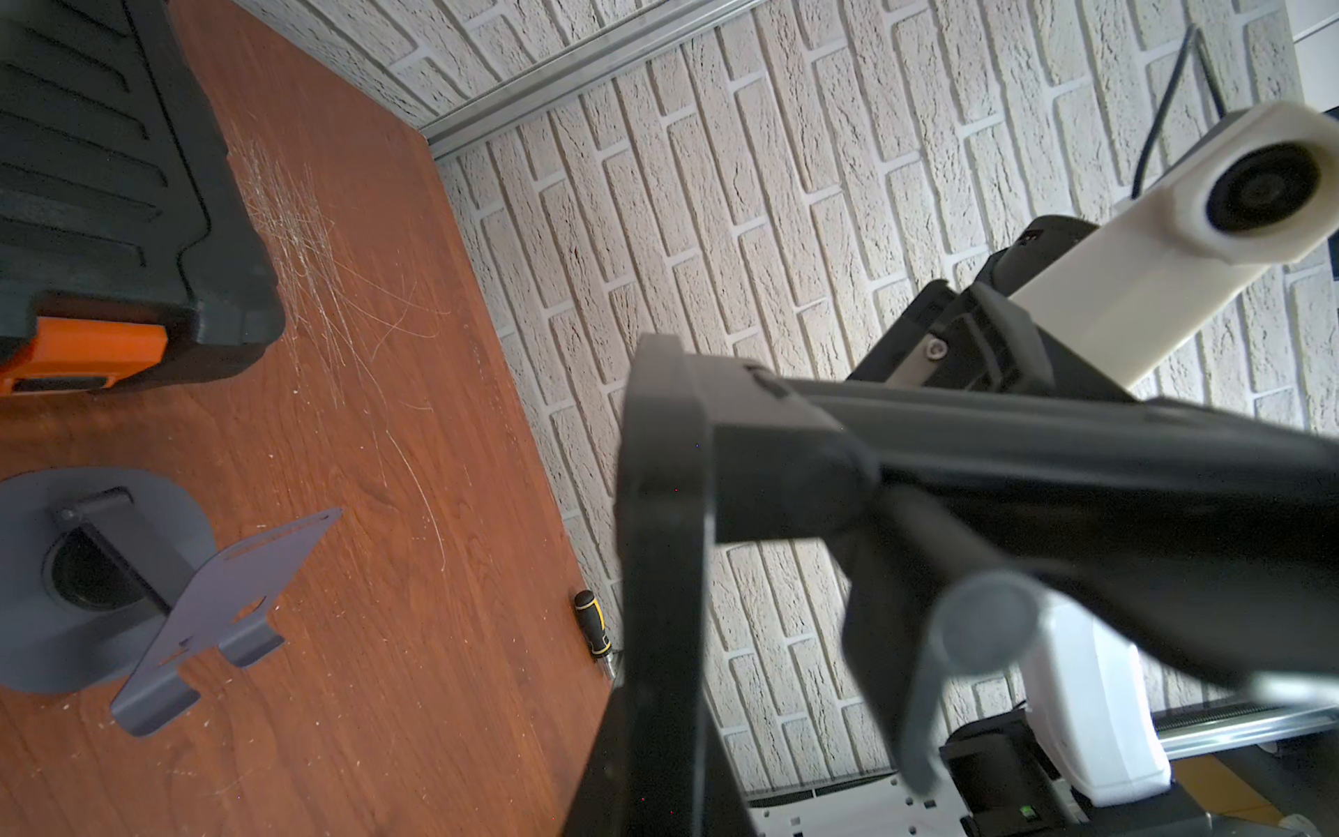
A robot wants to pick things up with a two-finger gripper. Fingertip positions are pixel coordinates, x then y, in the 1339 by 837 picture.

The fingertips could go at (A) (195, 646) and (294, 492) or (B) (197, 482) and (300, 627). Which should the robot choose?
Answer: B

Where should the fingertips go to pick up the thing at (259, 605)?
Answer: [[213, 490], [293, 644]]

